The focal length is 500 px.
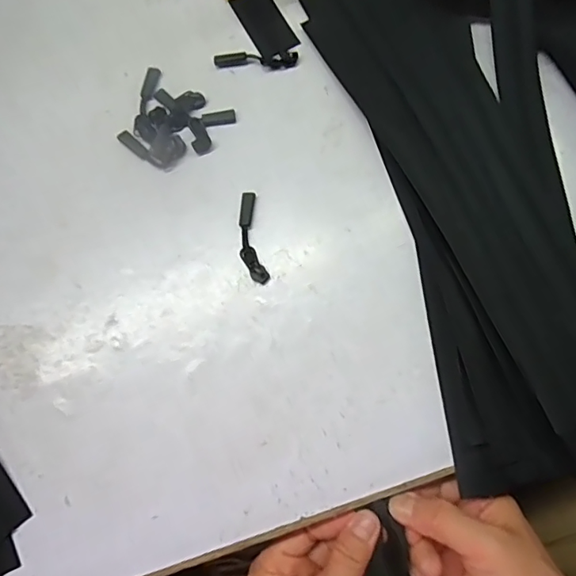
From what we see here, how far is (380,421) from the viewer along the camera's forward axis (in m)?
0.312

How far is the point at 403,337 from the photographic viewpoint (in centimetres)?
32.3

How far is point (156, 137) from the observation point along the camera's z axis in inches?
13.78

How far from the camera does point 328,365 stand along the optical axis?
12.65 inches

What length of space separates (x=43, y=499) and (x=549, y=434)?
0.308 meters

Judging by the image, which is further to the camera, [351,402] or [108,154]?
[108,154]

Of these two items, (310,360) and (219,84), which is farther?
(219,84)

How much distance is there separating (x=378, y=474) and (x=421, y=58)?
28.5 centimetres

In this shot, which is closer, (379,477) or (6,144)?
(379,477)

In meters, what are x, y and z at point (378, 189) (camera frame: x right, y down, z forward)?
(0.063, -0.068, 0.343)

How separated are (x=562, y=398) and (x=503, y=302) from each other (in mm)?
67

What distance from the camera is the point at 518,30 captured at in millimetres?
348

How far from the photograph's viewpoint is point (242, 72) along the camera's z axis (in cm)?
36.1

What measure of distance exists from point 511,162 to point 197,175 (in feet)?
0.713

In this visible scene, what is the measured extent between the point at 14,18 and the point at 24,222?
0.166m

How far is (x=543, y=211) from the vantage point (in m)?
0.333

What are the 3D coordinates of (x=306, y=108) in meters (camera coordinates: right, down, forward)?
(0.013, -0.130, 0.358)

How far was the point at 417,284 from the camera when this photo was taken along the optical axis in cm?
32.8

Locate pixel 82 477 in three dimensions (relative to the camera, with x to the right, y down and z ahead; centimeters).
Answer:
(-12.7, 11.7, 31.1)

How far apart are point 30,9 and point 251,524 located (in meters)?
0.405

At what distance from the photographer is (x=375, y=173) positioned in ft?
1.134
